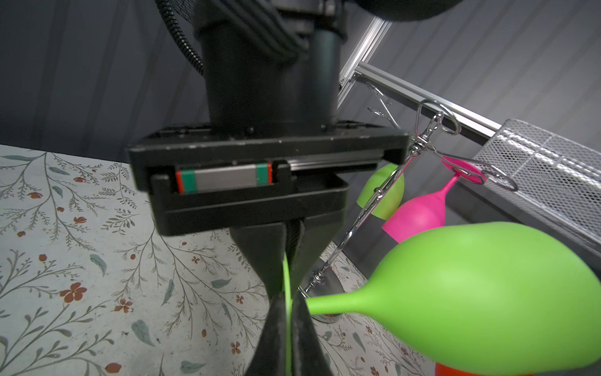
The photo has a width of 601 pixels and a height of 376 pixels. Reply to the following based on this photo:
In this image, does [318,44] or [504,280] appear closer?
[318,44]

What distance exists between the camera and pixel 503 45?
1.649 ft

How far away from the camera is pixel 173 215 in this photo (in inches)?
2.59

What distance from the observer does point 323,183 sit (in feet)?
0.277

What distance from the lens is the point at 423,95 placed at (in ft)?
1.855

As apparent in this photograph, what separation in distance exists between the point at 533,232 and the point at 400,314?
97 millimetres

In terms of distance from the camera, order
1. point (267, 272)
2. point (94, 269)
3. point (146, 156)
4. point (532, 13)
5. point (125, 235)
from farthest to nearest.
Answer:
point (532, 13)
point (125, 235)
point (94, 269)
point (267, 272)
point (146, 156)

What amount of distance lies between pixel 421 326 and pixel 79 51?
0.508 metres

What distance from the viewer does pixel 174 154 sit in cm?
6.2

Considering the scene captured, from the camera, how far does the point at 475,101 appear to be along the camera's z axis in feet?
1.721

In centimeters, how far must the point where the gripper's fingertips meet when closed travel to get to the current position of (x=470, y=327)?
9.1

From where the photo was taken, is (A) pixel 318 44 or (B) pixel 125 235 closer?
(A) pixel 318 44

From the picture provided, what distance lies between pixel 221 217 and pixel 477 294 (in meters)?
0.127

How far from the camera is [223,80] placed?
0.231 feet

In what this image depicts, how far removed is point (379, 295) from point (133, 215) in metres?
0.354

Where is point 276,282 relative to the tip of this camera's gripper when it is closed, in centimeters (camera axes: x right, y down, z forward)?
(-0.5, -0.7, 0.5)

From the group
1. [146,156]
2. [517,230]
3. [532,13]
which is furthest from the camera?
[532,13]

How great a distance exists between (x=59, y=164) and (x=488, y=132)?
0.829 m

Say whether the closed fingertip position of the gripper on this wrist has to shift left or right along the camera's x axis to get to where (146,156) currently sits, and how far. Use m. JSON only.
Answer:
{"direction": "left", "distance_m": 0.040}

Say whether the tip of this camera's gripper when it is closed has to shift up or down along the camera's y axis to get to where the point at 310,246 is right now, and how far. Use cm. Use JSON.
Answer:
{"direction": "up", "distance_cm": 2.5}

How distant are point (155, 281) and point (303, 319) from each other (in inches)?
10.51

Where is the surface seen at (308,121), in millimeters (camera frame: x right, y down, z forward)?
(7, -21, 75)

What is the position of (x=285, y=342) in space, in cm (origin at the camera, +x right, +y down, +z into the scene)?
(-0.1, 4.9, 6.9)

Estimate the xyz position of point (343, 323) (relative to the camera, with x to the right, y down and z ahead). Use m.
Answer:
(0.102, 0.248, 0.397)

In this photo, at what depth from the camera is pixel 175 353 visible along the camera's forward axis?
21.9 centimetres

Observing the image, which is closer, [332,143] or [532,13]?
[332,143]

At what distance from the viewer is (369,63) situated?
69.5cm
